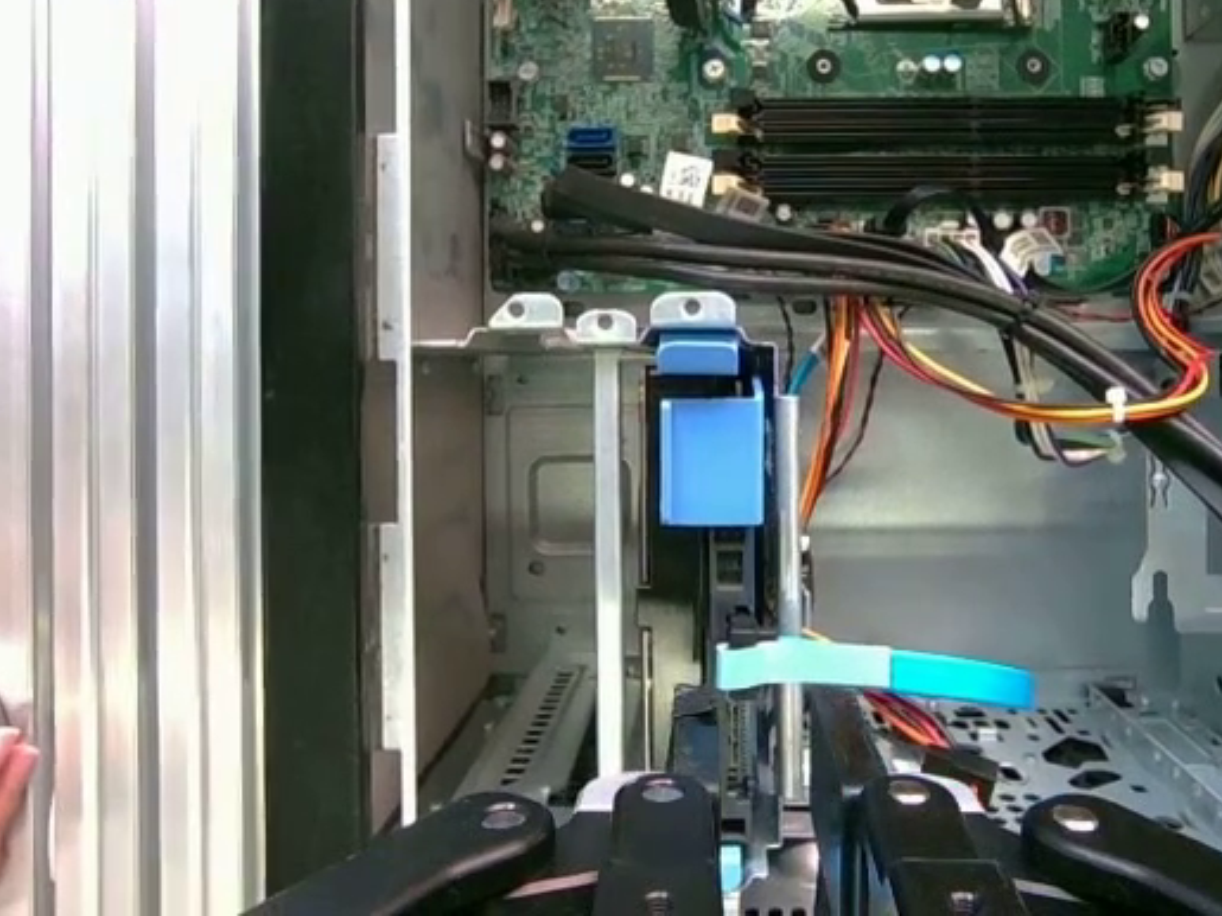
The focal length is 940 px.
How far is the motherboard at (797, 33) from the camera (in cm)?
33.5
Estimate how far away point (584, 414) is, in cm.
34.5
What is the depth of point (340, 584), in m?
0.17
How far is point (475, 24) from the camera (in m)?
0.33
